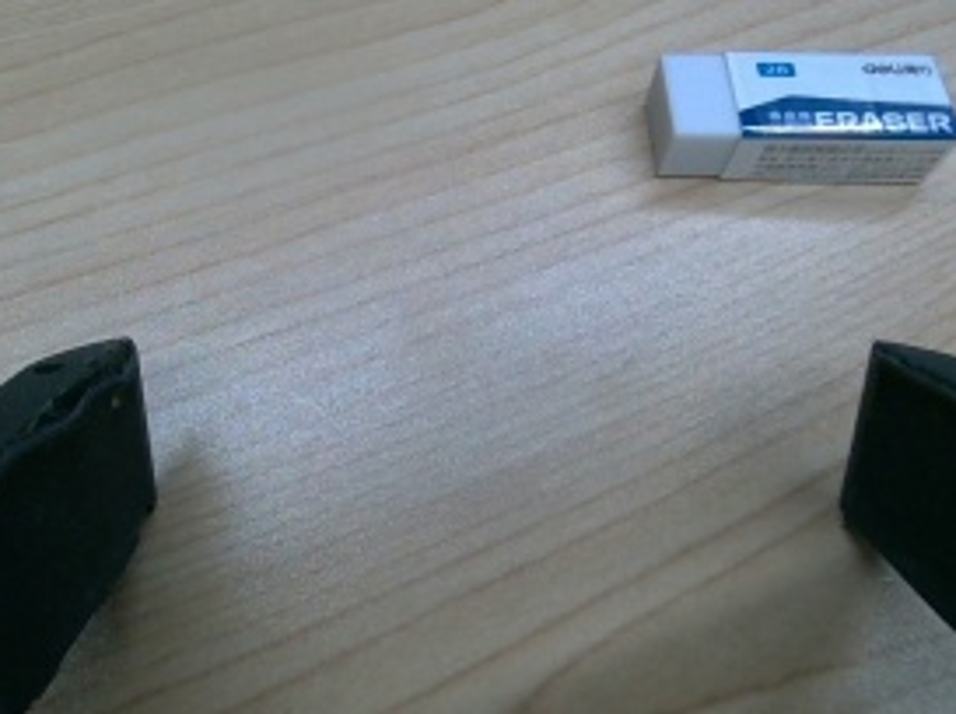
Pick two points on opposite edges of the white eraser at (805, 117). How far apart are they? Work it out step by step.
Actual span ≈ 1.9 cm
Edges: (805, 54), (805, 180)
Apparent span = 180 - 54 = 126 px
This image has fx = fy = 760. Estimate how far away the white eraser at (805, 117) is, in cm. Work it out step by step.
Depth = focal length × actual span / apparent span = 760 × 1.9 / 126 = 11.5 cm
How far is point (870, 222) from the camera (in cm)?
11.9
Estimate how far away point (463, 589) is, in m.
0.095
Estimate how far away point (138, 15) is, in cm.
14.0
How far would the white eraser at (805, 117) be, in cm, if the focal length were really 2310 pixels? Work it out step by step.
Depth = focal length × actual span / apparent span = 2310 × 1.9 / 126 = 34.8 cm
